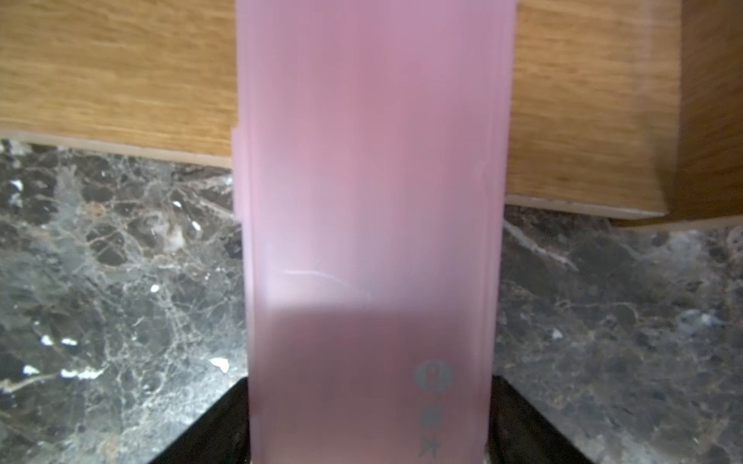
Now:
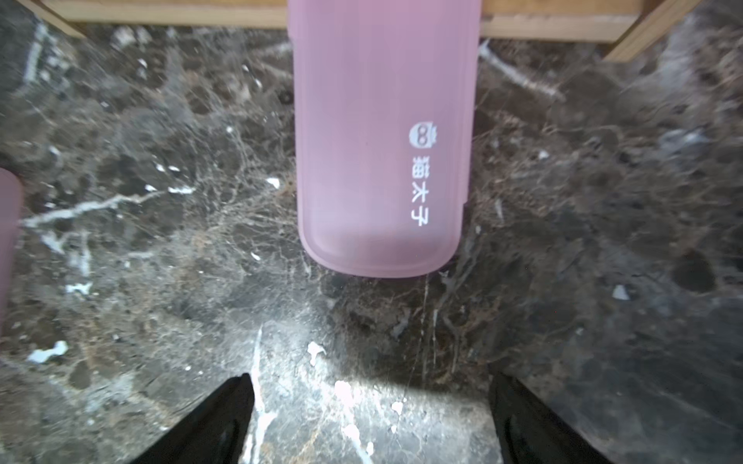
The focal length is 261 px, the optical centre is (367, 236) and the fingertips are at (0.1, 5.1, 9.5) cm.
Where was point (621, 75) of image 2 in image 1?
[634, 245]
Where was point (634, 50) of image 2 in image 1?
[652, 228]
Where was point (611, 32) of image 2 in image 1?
[632, 216]
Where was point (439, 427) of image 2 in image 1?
out of view
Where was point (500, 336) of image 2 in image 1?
out of view
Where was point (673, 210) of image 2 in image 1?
[694, 401]
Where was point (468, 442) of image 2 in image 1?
out of view
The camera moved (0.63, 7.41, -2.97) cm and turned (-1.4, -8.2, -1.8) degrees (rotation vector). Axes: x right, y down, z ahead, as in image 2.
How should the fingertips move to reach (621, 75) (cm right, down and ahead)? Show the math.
Match in image 1: (634, 245)
Lens distortion: small
With the camera's turn undone = (634, 245) rotated by (1.4, 8.2, 1.8) degrees = (723, 250)
Disparity in y = 250 − 75 = 175 px
Pixels from centre = 250 − 236 = 14 px
Depth = (focal length × move down − pixels from centre × move ahead) ÷ disparity = (261 × 7.41 − 14 × (-2.97)) ÷ 175 = (1934.01 − (-41.58)) ÷ 175 = 1975.59 ÷ 175 = 11.3 cm
Right of the camera ≈ 11.1 cm
Down from the camera ≈ -6.5 cm
Offset = (right, down, depth) − fingertips = (11.1, -6.5, 11.3) − (0.1, 5.1, 9.5) = (11.0, -11.6, 1.8) cm
Would the fingertips close on that exact spot? no
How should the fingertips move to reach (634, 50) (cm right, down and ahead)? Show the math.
Match in image 1: (652, 228)
Lens distortion: small
With the camera's turn undone = (652, 228) rotated by (1.4, 8.2, 1.8) degrees = (750, 231)
Disparity in y = 231 − 50 = 181 px
Pixels from centre = 231 − 236 = -5 px
Depth = (focal length × move down − pixels from centre × move ahead) ÷ disparity = (261 × 7.41 − (-5) × (-2.97)) ÷ 181 = (1934.01 − 14.85) ÷ 181 = 1919.16 ÷ 181 = 10.6 cm
Right of the camera ≈ 10.9 cm
Down from the camera ≈ -7.1 cm
Offset = (right, down, depth) − fingertips = (10.9, -7.1, 10.6) − (0.1, 5.1, 9.5) = (10.8, -12.2, 1.1) cm
Would the fingertips close on that exact spot? no
